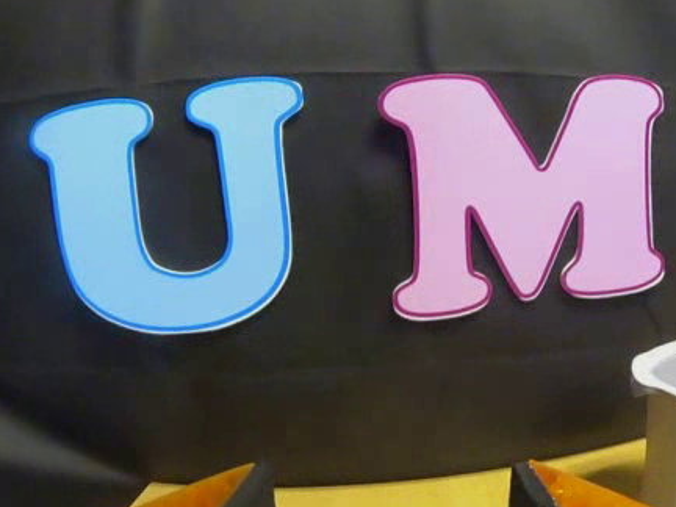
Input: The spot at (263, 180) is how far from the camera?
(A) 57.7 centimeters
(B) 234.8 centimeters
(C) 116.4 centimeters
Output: A
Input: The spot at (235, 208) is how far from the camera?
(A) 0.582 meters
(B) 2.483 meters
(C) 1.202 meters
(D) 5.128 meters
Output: A
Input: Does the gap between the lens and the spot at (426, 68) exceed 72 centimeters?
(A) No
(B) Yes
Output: A
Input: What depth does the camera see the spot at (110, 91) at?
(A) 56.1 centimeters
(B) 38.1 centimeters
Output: A
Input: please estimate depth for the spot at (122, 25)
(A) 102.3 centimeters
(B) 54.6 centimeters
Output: B
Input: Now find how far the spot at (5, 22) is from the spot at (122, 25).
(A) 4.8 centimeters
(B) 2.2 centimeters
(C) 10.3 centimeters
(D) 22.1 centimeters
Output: D
